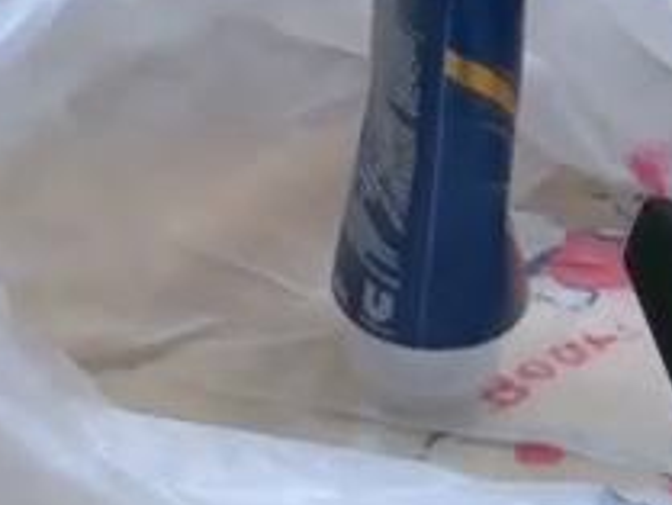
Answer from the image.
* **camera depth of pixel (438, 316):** 0.298 metres
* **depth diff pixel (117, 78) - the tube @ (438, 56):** 0.063 metres
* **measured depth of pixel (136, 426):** 0.239 metres
